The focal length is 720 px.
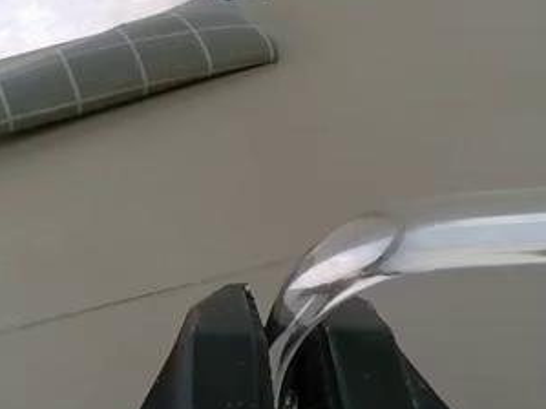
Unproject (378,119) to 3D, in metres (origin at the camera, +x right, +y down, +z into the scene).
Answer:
(0.047, -0.038, 0.337)

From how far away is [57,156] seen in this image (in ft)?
1.214

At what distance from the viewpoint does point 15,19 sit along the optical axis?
745 millimetres

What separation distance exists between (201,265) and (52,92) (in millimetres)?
184

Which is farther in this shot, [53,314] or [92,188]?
[92,188]

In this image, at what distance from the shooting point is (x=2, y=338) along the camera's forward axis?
0.769 feet

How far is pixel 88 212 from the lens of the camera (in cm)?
30.8

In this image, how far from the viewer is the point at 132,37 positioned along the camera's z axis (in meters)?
0.420

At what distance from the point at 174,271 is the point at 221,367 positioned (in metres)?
0.184

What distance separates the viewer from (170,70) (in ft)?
1.337

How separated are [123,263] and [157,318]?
0.137 ft

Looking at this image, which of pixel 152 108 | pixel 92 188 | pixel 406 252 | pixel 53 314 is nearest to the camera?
pixel 406 252

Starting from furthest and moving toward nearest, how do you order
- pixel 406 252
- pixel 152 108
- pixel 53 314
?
pixel 152 108, pixel 53 314, pixel 406 252

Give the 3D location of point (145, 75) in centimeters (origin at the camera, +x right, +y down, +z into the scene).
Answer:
(-7.1, -7.1, 40.3)

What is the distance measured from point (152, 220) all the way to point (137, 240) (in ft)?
0.048

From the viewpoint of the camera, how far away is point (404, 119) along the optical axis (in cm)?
33.0

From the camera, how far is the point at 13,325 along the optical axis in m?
0.240

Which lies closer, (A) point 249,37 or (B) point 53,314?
(B) point 53,314

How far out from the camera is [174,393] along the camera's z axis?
0.069 m

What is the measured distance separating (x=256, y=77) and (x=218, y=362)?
1.171 feet

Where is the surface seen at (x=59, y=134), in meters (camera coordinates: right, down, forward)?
(-0.119, -0.039, 0.397)

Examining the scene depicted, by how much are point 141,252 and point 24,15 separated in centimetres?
56.4

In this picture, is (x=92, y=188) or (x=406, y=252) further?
(x=92, y=188)
